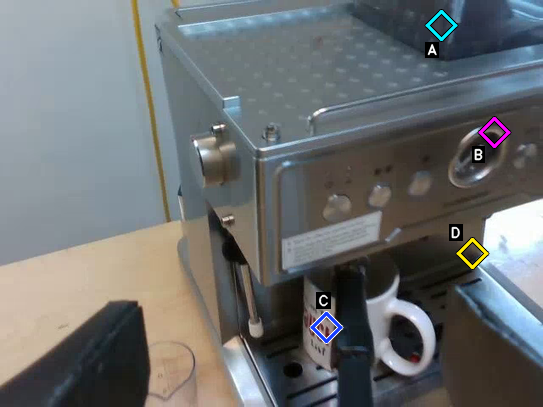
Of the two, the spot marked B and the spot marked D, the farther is the spot marked D.
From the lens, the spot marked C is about 436mm away.
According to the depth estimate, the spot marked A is 346mm from the camera.
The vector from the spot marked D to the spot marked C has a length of 242mm.
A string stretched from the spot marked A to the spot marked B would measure 81mm.
